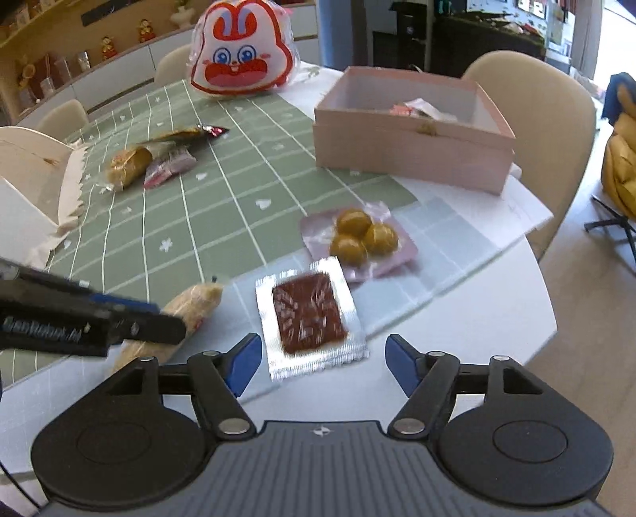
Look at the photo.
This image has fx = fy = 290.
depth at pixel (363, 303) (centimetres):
19
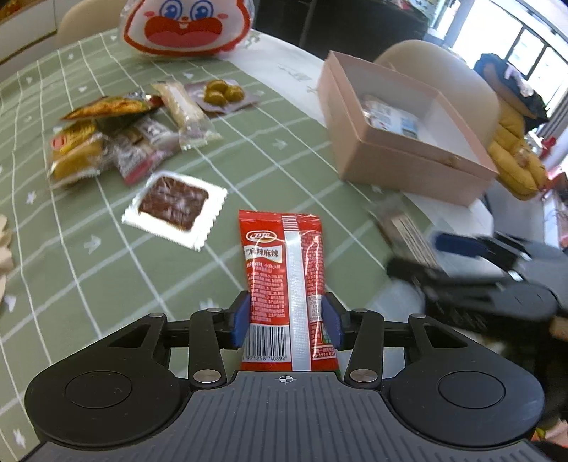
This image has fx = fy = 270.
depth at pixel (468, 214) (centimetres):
29
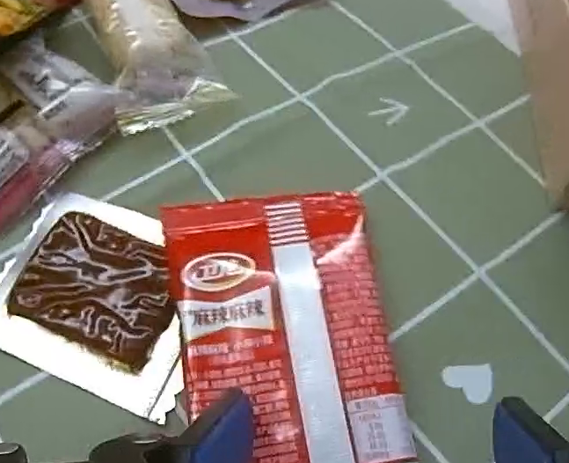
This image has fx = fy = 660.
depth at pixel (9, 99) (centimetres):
22
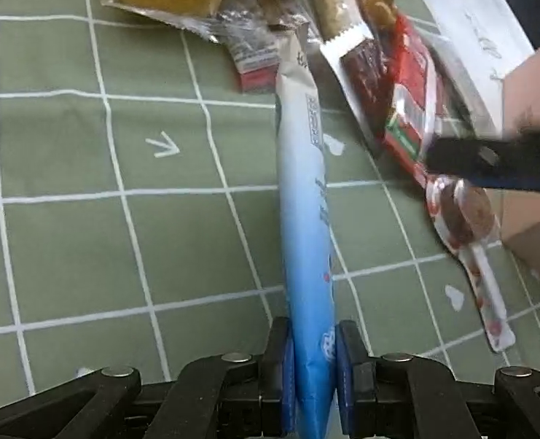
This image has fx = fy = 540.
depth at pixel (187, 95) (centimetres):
26
